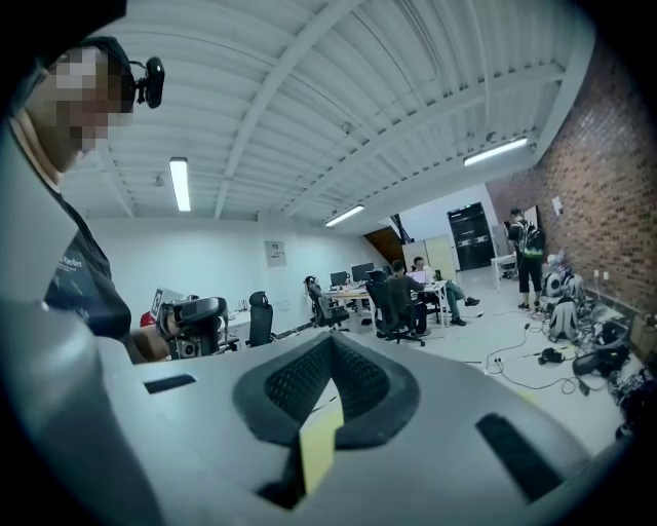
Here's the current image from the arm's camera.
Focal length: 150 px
1. Report the depth value at the point at <335, 237>.
The camera is 16.3 feet from the point at <335, 237>.
2. Which one is more in the foreground, the point at <450, 183> or the point at <411, 307>?
It's the point at <411, 307>.
3. How far does the camera sit from the point at <442, 266>?
Its depth is about 15.6 feet.
4. The point at <451, 226> or the point at <318, 249>, which one's closer?
Looks like the point at <318, 249>.
5. Could you tell me how far apart the point at <442, 266> and the point at <450, 183> really are?
Best guess: 10.2 feet.
6. i need the depth for the point at <301, 316>
The camera is 12.0 feet from the point at <301, 316>.
